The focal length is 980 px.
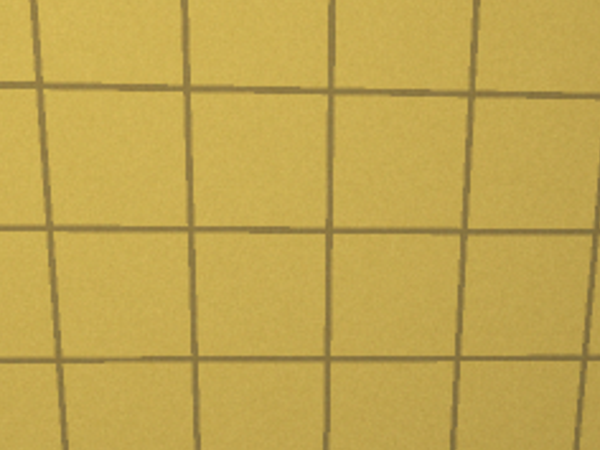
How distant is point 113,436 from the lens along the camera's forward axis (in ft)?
0.784

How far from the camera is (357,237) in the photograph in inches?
9.01

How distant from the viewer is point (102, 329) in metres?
0.233

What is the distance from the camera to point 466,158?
0.225 m

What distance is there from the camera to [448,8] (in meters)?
0.218

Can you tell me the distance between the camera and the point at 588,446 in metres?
0.241
